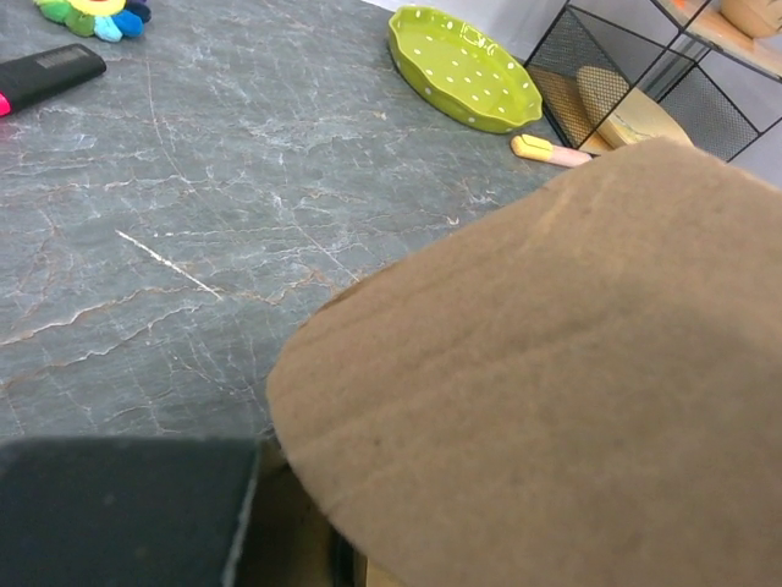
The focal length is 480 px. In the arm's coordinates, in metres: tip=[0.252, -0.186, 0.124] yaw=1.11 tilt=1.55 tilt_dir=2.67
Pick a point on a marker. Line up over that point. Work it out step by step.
Marker: pixel (33, 78)
Going straight down, the gripper lands at: (288, 468)
Offset right in the picture ≈ -0.183 m
Offset up in the picture ≈ 0.191 m
Picture right, in the arm's axes = (cos(yaw), sin(yaw)) = (cos(1.11), sin(1.11)) = (0.445, 0.896)
Picture up, in the arm's axes = (-sin(yaw), cos(yaw)) = (-0.896, 0.445)
Move = offset right × picture right + offset up × picture up = -0.183 × (0.445, 0.896) + 0.191 × (-0.896, 0.445) = (-0.253, -0.079) m
Goal = tip + move = (0.252, -0.186) + (-0.253, -0.079) = (-0.001, -0.265) m
Distance to move = √((-0.253)² + (-0.079)²) = 0.265 m
Lined up before the move (within 0.02 m)? 0.265 ≥ 0.02, so no
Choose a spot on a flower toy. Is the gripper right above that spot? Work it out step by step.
Flower toy: pixel (106, 18)
Going straight down, the gripper lands at: (288, 468)
Offset right in the picture ≈ -0.175 m
Offset up in the picture ≈ 0.277 m
Picture right, in the arm's axes = (cos(yaw), sin(yaw)) = (cos(1.11), sin(1.11)) = (0.445, 0.896)
Picture up, in the arm's axes = (-sin(yaw), cos(yaw)) = (-0.896, 0.445)
Move = offset right × picture right + offset up × picture up = -0.175 × (0.445, 0.896) + 0.277 × (-0.896, 0.445) = (-0.326, -0.034) m
Goal = tip + move = (0.252, -0.186) + (-0.326, -0.034) = (-0.074, -0.220) m
Distance to move = √((-0.326)² + (-0.034)²) = 0.328 m
Lined up (within 0.02 m)? 0.328 ≥ 0.02, so no
